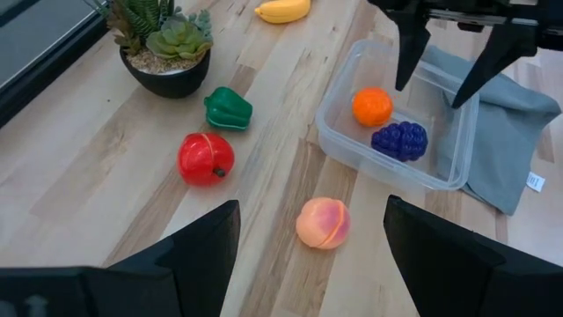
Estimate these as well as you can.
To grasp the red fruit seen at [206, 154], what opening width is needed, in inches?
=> The red fruit seen at [206, 154]: about 2 in.
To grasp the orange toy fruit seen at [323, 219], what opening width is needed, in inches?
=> The orange toy fruit seen at [323, 219]: about 2 in.
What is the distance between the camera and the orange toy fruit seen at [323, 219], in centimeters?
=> Roughly 28 cm.
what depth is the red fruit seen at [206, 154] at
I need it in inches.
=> Somewhere near 11 in.
